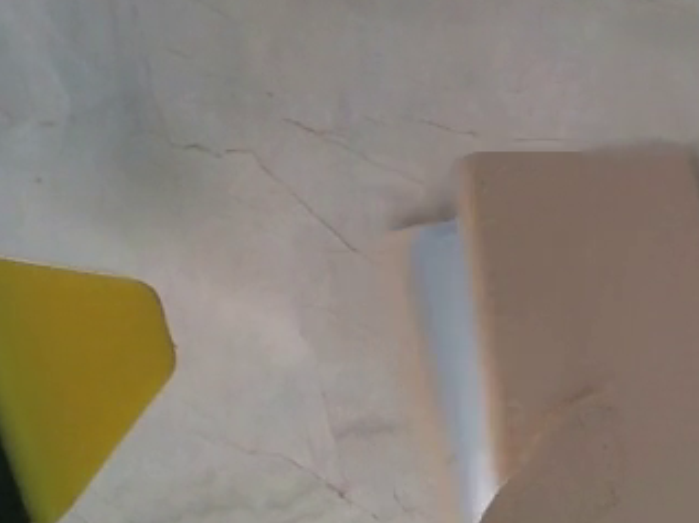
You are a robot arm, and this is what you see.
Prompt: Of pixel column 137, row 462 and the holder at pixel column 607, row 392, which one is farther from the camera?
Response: pixel column 137, row 462

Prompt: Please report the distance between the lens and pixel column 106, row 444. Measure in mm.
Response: 120

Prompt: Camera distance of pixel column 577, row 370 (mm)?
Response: 150

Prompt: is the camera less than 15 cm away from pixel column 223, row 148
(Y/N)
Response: N

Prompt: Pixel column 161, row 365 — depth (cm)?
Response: 13.4

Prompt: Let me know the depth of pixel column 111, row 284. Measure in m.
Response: 0.128

